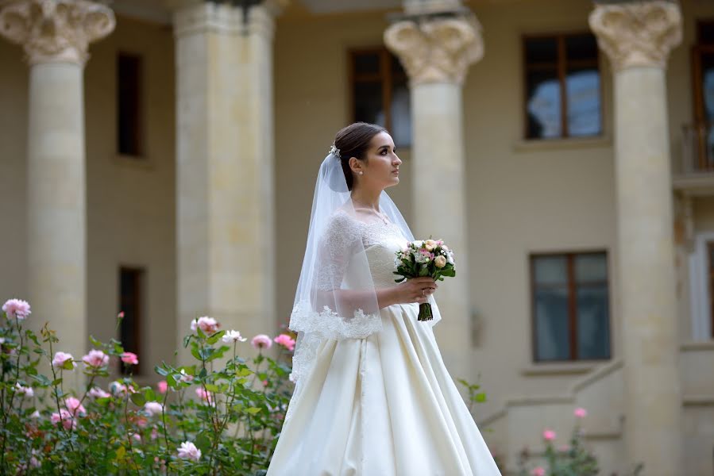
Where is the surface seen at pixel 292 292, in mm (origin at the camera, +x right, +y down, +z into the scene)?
(-1190, 1006, 25844)

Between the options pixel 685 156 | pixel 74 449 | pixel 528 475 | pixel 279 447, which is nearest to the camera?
pixel 279 447

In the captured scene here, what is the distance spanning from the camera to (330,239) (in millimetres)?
6512

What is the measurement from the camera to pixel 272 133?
2277 cm

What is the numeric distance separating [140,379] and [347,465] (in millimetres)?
18856

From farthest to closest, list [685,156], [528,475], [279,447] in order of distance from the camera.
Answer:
[685,156] → [528,475] → [279,447]

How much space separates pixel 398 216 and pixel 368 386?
1.32 m

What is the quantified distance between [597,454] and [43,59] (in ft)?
33.3

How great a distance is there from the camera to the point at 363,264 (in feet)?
21.3

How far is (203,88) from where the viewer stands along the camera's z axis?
21.3 meters

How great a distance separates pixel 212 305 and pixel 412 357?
14388mm

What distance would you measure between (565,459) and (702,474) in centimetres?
354

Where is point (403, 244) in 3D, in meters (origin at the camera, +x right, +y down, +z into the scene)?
(0.22, 0.03, 6.57)

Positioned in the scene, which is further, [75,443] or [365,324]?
[75,443]

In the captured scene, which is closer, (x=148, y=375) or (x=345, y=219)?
(x=345, y=219)

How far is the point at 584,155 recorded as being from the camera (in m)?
25.1

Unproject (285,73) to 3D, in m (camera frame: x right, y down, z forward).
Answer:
(-1.35, -3.11, 26.39)

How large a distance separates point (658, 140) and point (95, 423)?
1394 cm

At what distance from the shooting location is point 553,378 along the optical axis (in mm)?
24578

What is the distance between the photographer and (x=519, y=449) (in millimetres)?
21734

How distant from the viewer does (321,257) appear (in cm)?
653

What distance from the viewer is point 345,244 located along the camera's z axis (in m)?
6.49

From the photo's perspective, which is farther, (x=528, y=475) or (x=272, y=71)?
(x=272, y=71)
